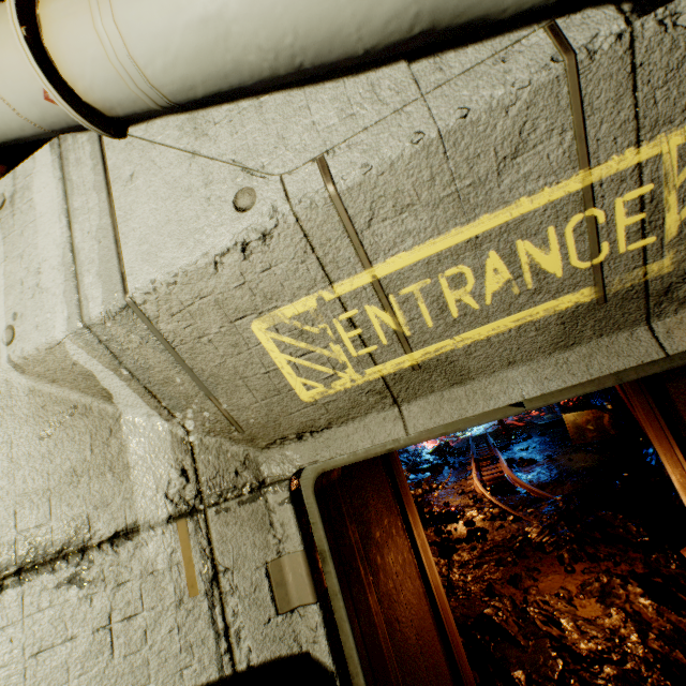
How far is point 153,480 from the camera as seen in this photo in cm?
135

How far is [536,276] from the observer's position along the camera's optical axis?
3.39 ft

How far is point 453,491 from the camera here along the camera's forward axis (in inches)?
370

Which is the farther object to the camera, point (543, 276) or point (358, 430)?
point (358, 430)

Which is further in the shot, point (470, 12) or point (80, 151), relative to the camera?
point (80, 151)

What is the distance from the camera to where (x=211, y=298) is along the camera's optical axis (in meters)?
1.12

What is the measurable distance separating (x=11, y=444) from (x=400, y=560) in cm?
223

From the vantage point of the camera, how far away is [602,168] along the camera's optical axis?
882mm

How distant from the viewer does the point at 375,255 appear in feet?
3.36

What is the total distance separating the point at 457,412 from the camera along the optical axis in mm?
1252

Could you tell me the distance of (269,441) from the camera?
57.1 inches

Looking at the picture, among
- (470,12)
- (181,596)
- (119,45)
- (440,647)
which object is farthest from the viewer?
(440,647)

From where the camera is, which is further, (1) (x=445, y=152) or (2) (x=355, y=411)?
(2) (x=355, y=411)

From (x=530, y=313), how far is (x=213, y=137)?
3.82 ft

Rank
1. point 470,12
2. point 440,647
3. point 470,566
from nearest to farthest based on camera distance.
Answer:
1. point 470,12
2. point 440,647
3. point 470,566

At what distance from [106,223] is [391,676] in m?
2.22

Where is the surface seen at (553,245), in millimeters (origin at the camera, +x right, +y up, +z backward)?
(606, 279, -986)

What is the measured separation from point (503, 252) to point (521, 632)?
4208 mm

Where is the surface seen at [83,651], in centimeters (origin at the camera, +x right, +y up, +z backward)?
(-86, -102, -114)

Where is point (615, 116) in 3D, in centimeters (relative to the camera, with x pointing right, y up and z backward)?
(66, 54, -82)

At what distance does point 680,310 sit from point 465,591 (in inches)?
189

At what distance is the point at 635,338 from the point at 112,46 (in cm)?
178

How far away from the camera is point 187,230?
109 cm
